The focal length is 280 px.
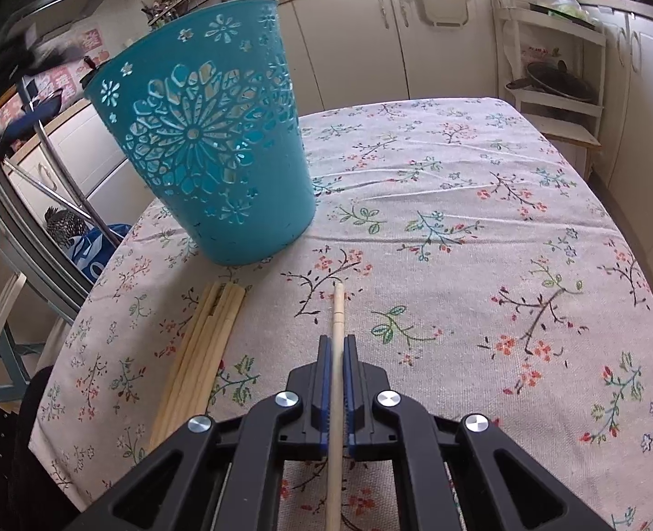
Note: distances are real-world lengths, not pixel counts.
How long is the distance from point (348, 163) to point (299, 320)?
0.541 feet

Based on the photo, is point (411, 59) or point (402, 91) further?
point (402, 91)

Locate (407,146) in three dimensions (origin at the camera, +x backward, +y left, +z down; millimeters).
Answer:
(-247, -78, -117)

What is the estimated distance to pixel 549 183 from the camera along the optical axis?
0.16 m

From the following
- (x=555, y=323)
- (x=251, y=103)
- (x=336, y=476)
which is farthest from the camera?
(x=251, y=103)

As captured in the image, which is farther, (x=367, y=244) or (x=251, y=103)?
(x=367, y=244)

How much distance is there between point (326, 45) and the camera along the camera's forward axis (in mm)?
856

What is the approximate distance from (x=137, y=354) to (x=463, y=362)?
0.675 ft

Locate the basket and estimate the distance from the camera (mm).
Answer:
(209, 154), 128 mm

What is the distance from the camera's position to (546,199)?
0.508 feet

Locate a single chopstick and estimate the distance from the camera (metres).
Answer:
[337, 304], 0.146 metres

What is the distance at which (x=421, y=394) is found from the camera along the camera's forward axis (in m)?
0.10

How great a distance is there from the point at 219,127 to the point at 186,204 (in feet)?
0.17

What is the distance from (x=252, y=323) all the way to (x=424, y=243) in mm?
112

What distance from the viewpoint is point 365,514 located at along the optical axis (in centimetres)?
7.4

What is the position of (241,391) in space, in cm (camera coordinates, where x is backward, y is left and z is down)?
(-12.7, 4.3, 6.3)

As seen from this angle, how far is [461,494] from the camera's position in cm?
5.0

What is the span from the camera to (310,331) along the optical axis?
0.467 feet

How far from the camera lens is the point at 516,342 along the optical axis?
0.10 meters
